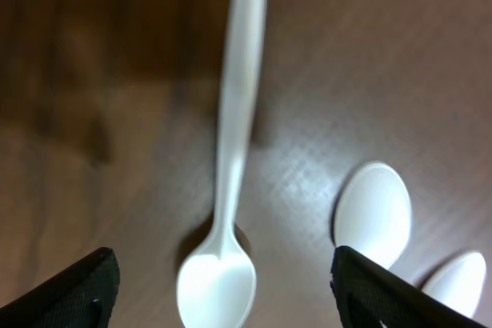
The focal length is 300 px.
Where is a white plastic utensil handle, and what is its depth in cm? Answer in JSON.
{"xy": [243, 49], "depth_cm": 10.1}
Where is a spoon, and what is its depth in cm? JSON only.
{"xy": [217, 276], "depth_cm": 14.7}
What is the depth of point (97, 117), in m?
0.109
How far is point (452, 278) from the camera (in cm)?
16.5
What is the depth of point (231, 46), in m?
0.101
